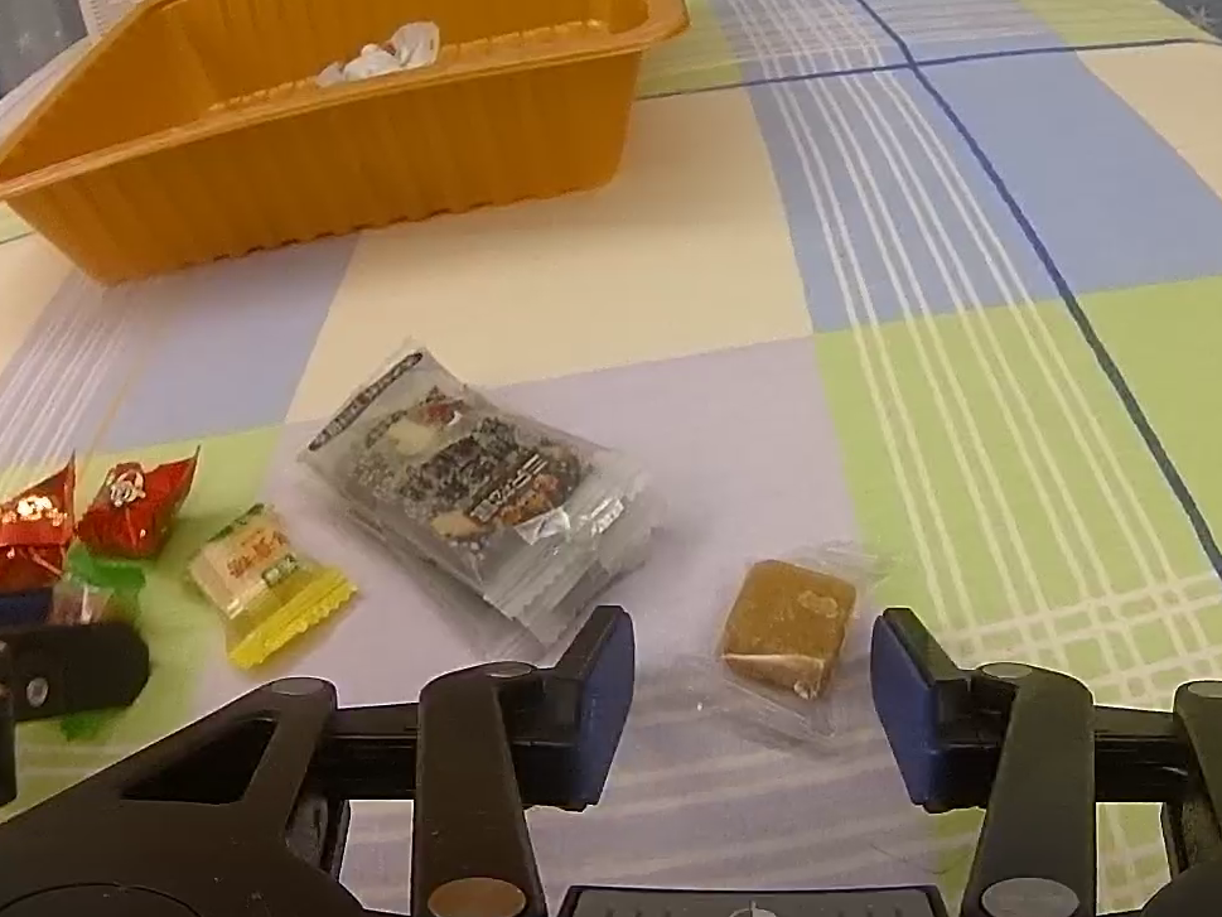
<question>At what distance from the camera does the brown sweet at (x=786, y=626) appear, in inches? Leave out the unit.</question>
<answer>6.6</answer>
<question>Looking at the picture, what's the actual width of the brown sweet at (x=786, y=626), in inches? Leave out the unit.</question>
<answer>0.8</answer>
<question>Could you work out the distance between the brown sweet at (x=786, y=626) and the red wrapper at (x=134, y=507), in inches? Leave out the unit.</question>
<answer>6.2</answer>
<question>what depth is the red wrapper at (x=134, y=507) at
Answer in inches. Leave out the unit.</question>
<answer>7.5</answer>
